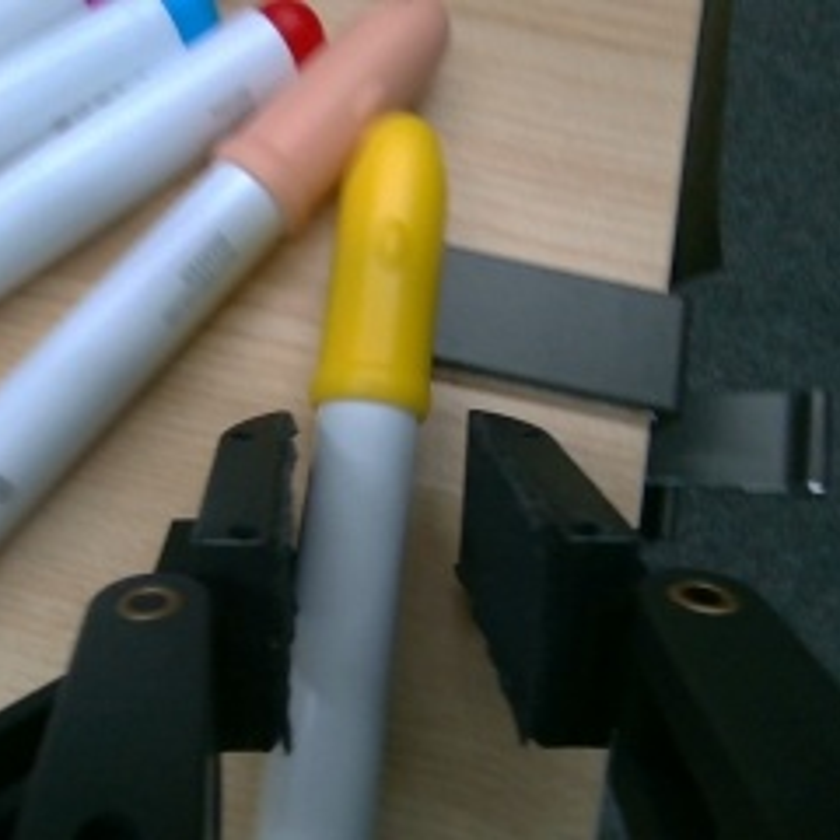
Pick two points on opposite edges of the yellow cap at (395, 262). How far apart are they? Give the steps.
Actual span ≈ 1.5 cm
Edge pixels: (338, 254), (439, 268)
Apparent span = √((439 − 338)² + (268 − 254)²) = 102 px
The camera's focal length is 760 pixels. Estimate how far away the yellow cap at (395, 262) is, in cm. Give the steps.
Distance from the camera = focal length × actual span / apparent span = 760 × 1.5 / 102 = 11.2 cm
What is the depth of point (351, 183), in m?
0.116
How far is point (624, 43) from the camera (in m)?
0.140
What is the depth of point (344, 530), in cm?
8.9
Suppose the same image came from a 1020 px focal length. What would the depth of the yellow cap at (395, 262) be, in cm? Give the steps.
Distance from the camera = focal length × actual span / apparent span = 1020 × 1.5 / 102 = 15.0 cm
